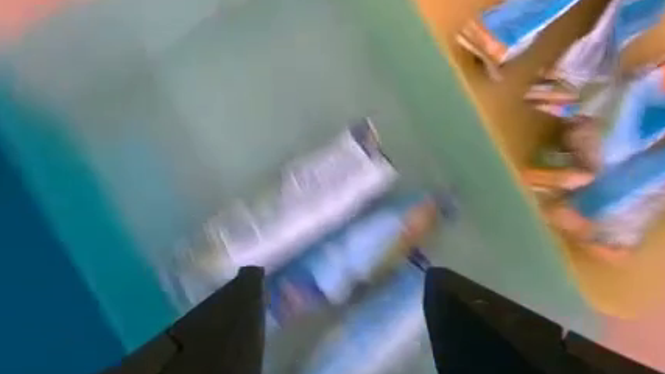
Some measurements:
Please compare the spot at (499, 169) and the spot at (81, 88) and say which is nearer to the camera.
In the depth comparison of the spot at (499, 169) and the spot at (81, 88), the closer one is the spot at (499, 169).
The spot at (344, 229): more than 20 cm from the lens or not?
yes
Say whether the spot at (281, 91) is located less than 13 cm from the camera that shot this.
no
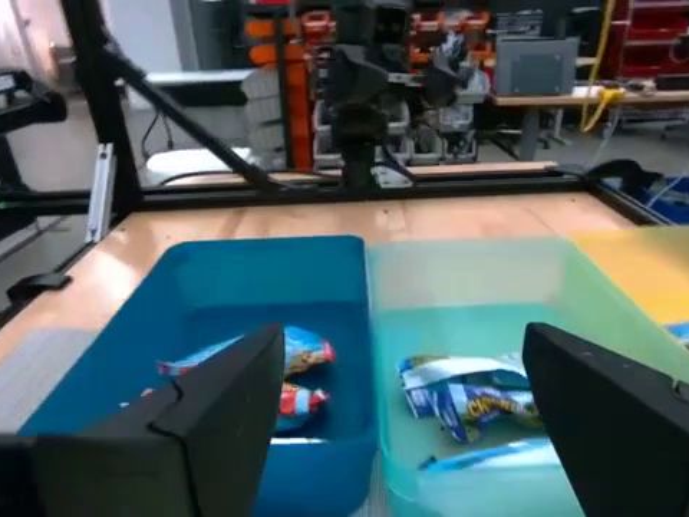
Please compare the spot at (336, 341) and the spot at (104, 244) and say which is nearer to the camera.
In the depth comparison of the spot at (336, 341) and the spot at (104, 244), the closer one is the spot at (336, 341).
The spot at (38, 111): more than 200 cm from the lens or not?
no
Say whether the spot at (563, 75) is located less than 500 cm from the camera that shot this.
yes
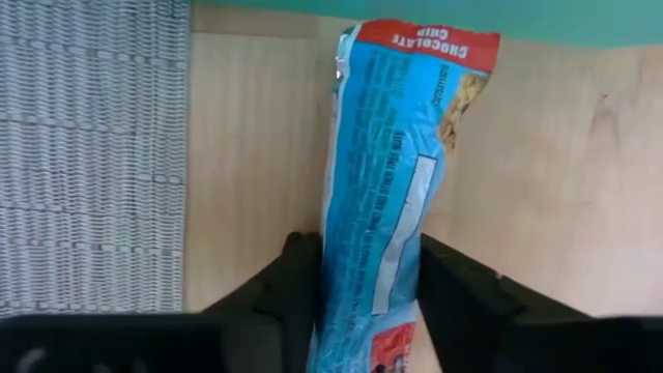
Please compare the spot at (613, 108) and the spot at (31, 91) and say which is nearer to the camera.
In the depth comparison of the spot at (613, 108) and the spot at (31, 91), the closer one is the spot at (31, 91).
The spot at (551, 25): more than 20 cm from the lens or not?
no
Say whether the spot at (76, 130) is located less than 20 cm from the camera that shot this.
yes
